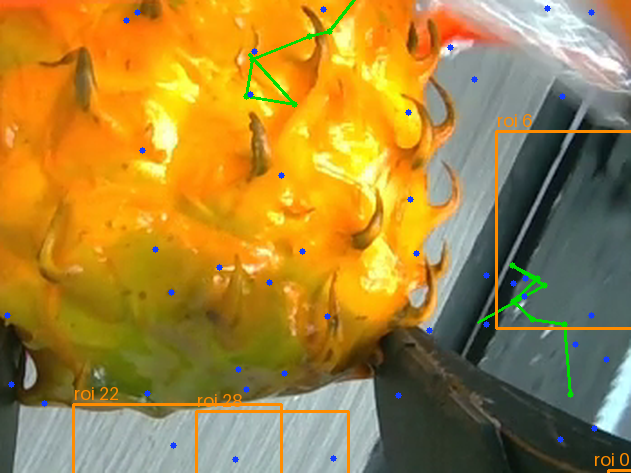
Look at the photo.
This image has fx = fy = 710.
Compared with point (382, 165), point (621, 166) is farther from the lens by 31.6 cm.
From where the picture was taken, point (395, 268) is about 12.3 cm away.
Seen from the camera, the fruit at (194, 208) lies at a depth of 10.5 cm.
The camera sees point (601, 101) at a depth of 12.1 cm.
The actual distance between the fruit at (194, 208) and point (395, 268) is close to 3.7 cm.
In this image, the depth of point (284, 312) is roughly 11.2 cm.
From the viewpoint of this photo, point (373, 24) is 11.4 cm away.
